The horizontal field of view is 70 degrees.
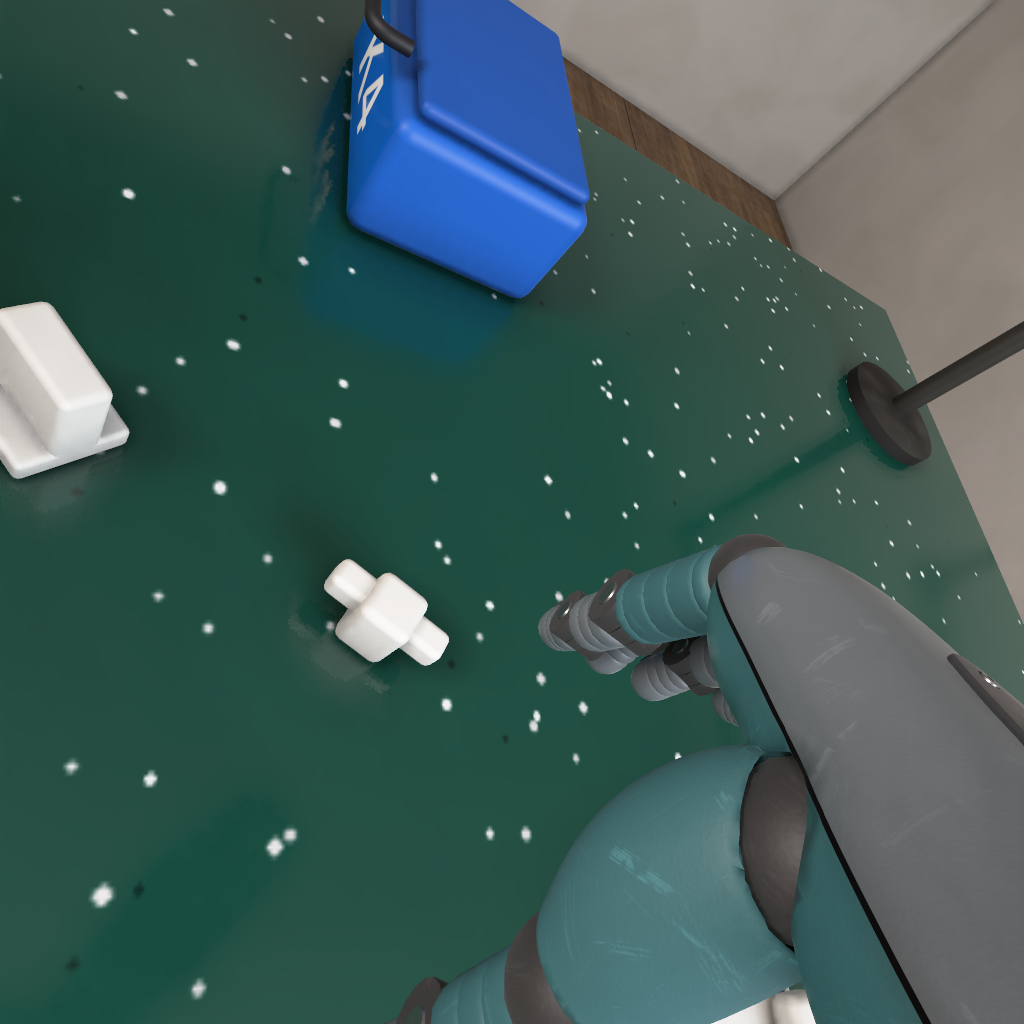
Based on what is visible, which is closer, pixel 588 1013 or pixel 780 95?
pixel 588 1013

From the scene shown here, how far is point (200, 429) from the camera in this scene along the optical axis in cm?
36.7

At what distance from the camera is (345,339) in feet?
1.476

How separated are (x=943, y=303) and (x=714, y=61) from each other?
1.263 meters

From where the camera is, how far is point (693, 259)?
0.791 metres

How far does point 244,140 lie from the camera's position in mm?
478

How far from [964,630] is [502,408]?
0.577m

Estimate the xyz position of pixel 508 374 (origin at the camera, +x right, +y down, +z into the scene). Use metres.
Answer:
(-0.003, -0.099, 0.525)

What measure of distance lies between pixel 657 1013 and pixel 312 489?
329 millimetres

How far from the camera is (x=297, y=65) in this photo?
1.790 ft

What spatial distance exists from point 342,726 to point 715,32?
314.4 cm

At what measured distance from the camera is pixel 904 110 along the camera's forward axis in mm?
2916

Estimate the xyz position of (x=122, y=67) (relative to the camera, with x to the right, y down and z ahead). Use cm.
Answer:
(-23.7, -27.1, 44.6)

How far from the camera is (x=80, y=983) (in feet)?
0.816

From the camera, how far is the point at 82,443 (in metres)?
0.314

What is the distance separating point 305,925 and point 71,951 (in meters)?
0.082

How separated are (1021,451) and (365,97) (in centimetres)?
246.3

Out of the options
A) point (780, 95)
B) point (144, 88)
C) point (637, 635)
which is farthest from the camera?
point (780, 95)

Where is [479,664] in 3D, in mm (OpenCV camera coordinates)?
(-18, 83, 399)

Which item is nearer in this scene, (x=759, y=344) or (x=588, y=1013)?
(x=588, y=1013)

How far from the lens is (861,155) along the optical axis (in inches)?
119.80

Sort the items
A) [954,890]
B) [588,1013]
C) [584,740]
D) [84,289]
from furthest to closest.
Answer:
[584,740], [84,289], [588,1013], [954,890]

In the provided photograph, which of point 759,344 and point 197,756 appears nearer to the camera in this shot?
point 197,756
